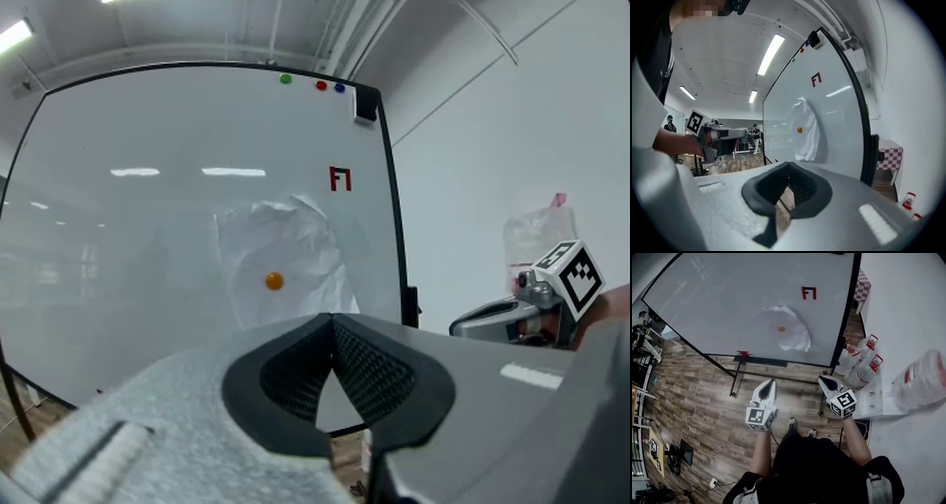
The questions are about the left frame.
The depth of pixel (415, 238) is 1.260 metres.
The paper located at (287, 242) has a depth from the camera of 0.356 metres.
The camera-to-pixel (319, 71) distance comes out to 1.376 metres.
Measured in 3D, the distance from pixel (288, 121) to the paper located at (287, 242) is 0.279 metres.
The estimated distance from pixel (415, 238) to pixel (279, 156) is 1.197 metres.
